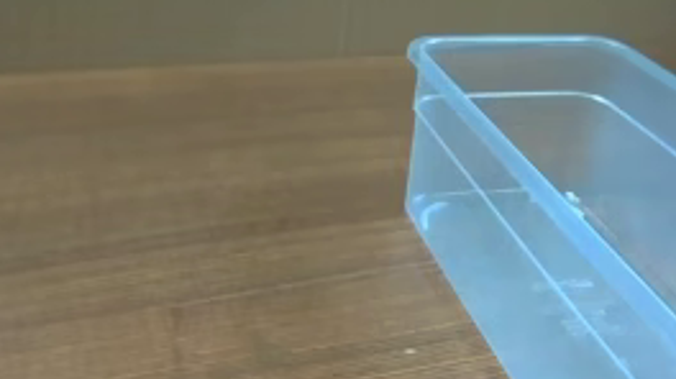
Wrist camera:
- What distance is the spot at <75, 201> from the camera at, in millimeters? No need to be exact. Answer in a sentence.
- The depth is 451 mm.
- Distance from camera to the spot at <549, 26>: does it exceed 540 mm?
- Yes
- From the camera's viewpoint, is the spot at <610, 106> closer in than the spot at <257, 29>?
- Yes
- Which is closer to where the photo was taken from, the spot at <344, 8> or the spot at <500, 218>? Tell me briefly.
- Looks like the spot at <500, 218>.
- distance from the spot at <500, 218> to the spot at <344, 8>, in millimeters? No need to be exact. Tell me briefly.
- Looks like 319 mm.
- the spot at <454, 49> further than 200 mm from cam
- Yes
